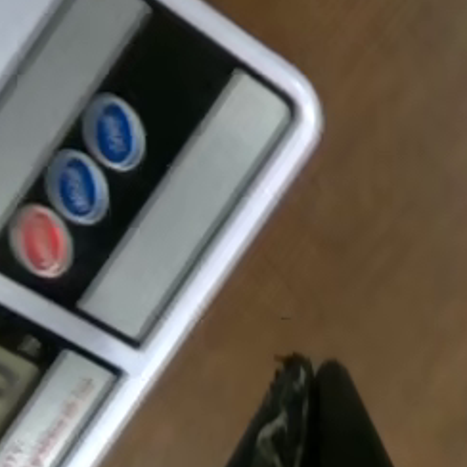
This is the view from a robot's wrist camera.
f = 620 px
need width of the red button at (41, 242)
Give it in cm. 1.6 cm
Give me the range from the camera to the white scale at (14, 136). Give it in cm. 13.2 cm
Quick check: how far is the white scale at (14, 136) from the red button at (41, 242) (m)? 0.024 m
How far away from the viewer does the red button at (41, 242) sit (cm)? 13.6 cm
